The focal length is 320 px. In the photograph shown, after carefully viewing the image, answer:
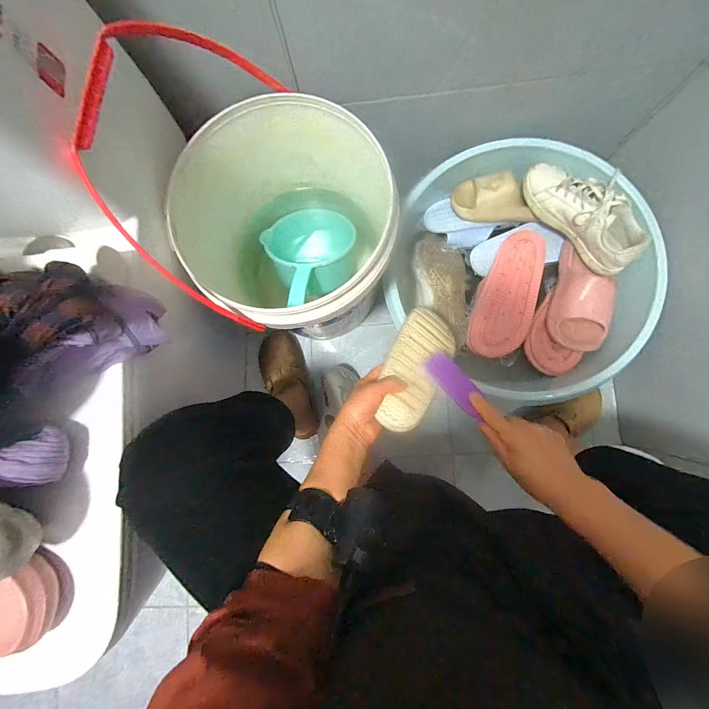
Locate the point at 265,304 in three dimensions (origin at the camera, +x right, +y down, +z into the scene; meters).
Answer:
(-0.192, -0.107, 0.687)

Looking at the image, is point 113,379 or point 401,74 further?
point 401,74

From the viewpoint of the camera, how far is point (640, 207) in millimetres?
542

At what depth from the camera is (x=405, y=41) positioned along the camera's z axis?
0.44m

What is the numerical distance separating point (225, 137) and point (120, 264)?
0.763ft

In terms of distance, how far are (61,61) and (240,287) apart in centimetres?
36.3

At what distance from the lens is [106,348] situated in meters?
0.32

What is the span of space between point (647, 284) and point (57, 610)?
35.27 inches

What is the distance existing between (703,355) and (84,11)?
0.89 m

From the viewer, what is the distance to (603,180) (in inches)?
21.66

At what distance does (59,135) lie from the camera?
28.0cm

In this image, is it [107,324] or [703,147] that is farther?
[703,147]

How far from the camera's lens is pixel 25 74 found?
256 mm

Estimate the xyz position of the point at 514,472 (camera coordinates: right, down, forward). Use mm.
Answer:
(187, 138, 372)

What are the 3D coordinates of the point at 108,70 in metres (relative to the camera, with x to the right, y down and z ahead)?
(-0.230, -0.265, 0.298)

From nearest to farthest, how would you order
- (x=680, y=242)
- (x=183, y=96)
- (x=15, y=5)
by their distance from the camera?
1. (x=15, y=5)
2. (x=183, y=96)
3. (x=680, y=242)

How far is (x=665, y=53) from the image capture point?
489 millimetres

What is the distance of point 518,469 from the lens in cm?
36.8

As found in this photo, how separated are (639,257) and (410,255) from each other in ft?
1.29

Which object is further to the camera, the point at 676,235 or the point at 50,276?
the point at 676,235

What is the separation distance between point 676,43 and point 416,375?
2.066ft

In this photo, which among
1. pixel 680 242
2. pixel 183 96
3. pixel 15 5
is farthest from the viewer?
pixel 680 242

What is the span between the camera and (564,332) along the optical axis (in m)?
0.57
